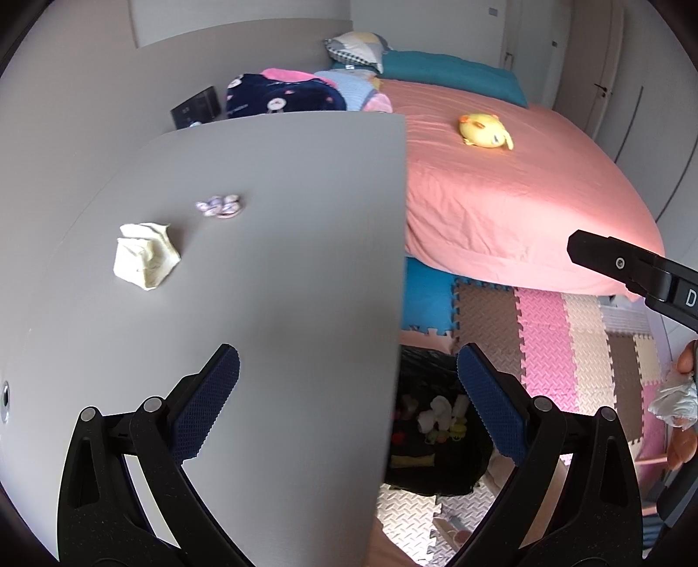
the surface at x=237, y=354 range from camera (millimeters)	105
the surface at x=414, y=233 depth from viewpoint (millimeters)	886
lens-to-surface at x=275, y=242 distance (millimeters)	200
the surface at x=265, y=178 z distance from camera (millimeters)	253
